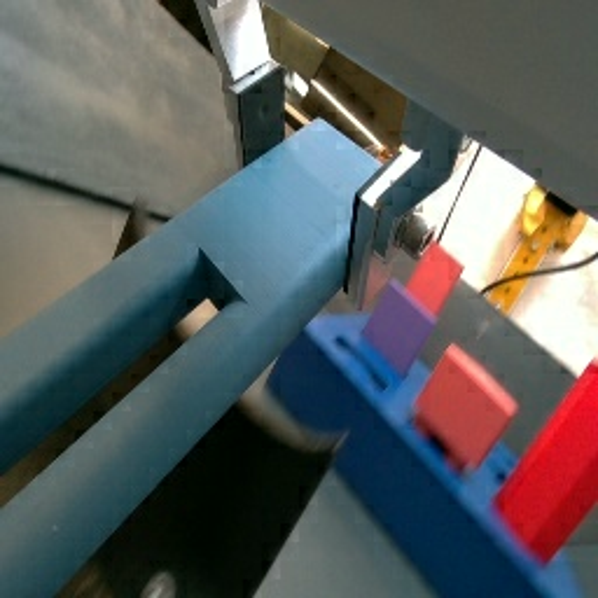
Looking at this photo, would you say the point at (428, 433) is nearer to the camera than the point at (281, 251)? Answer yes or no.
no
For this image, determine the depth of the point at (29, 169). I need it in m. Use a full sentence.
The point at (29, 169) lies at roughly 0.286 m from the camera.
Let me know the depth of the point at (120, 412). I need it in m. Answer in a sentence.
The camera's distance to the point at (120, 412) comes out to 0.090 m.
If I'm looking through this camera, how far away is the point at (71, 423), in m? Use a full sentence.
In camera coordinates, the point at (71, 423) has a depth of 0.149 m.
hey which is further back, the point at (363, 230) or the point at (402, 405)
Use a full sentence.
Of the point at (363, 230) and the point at (402, 405), the more distant from the viewpoint is the point at (402, 405).
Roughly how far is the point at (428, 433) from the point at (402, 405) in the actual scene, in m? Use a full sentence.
From the point at (428, 433) to the point at (402, 405) it is 0.030 m.
